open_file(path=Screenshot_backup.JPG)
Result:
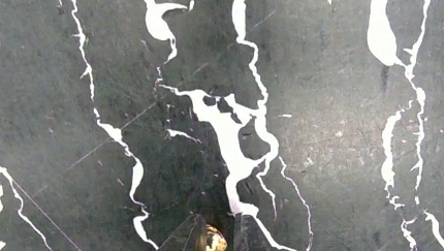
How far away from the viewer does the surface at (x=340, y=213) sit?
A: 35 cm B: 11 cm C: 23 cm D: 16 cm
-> D
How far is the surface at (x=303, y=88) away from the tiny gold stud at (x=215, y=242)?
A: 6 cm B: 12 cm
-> A
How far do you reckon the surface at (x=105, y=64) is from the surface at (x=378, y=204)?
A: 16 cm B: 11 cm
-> B
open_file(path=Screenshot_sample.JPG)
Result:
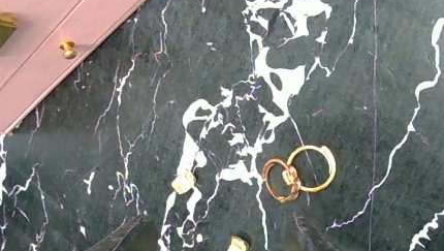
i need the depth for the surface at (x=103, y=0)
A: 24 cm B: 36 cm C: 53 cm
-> A
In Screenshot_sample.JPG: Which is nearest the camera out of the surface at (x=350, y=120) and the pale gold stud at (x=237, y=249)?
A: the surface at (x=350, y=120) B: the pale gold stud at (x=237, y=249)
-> A
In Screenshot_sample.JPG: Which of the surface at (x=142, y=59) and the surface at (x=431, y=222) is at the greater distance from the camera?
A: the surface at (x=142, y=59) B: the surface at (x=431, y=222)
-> A
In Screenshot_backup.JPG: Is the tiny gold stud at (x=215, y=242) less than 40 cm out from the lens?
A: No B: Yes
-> B
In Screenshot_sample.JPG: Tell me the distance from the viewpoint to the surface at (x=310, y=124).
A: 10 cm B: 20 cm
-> B
